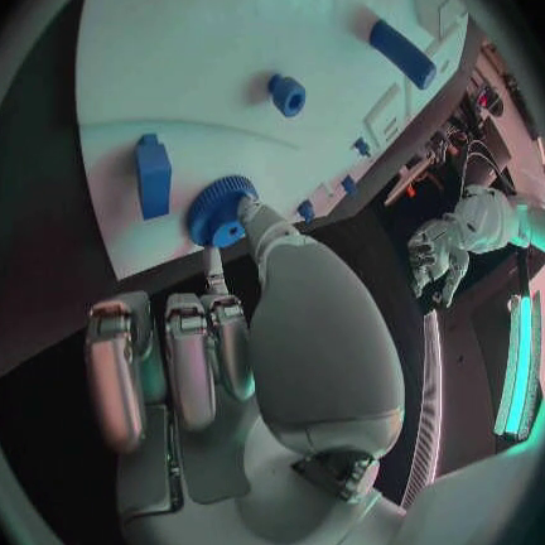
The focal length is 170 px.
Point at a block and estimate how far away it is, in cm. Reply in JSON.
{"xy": [152, 173], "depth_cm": 4.9}
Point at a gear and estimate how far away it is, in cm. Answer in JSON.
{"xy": [221, 211], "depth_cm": 11.7}
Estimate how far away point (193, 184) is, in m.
0.095
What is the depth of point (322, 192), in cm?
23.7
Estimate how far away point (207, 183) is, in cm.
10.1
